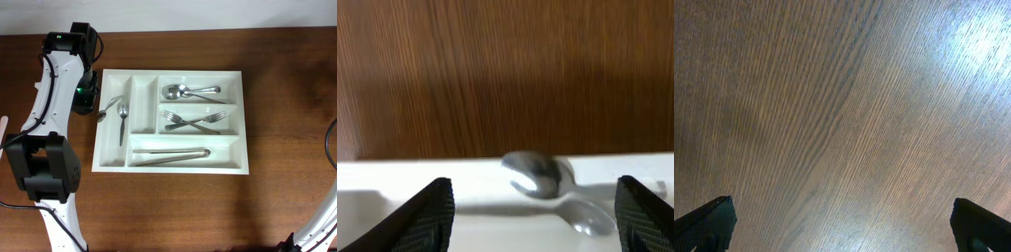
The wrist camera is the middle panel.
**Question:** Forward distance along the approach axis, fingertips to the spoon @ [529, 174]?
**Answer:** The approach depth from the fingertips to the spoon @ [529, 174] is about 63 mm.

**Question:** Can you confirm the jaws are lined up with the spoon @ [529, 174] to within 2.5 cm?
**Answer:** No

